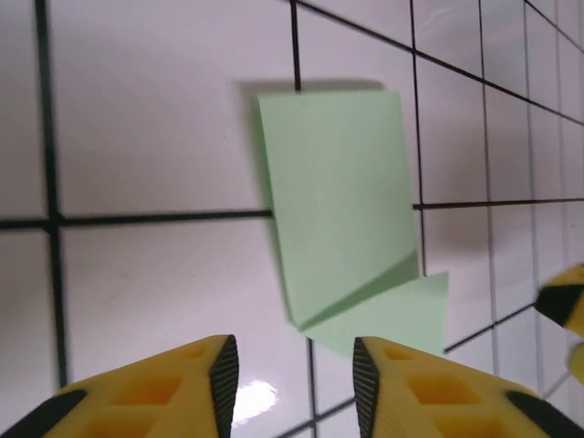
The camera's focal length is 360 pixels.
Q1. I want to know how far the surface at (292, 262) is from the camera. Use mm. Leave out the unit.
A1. 165

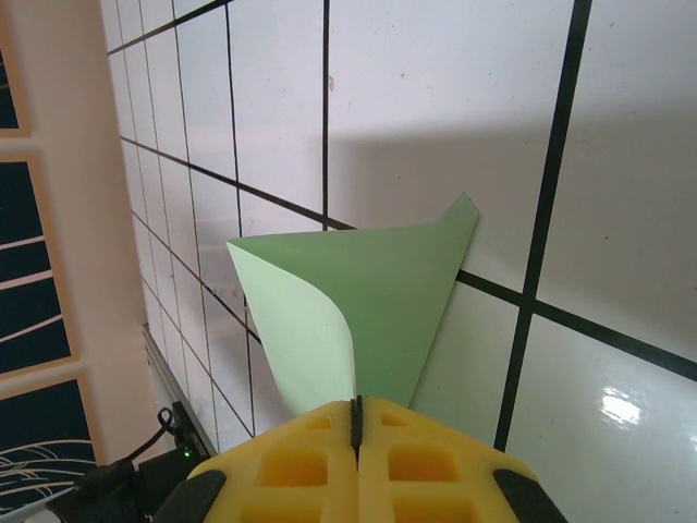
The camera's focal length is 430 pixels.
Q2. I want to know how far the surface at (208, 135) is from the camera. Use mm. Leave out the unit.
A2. 291

